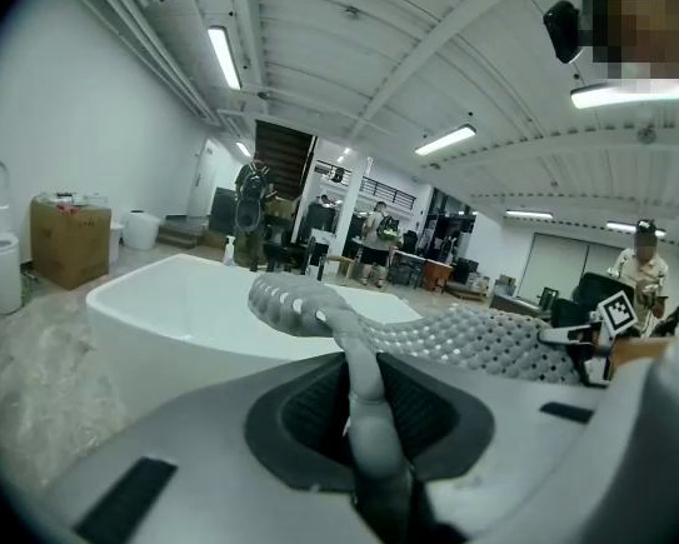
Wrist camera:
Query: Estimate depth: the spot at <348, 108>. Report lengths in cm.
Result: Estimated at 245 cm.
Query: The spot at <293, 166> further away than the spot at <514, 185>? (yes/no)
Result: Yes.
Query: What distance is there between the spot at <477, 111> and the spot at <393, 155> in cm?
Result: Somewhere around 220 cm.
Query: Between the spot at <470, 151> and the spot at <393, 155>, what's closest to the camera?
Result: The spot at <470, 151> is closer to the camera.
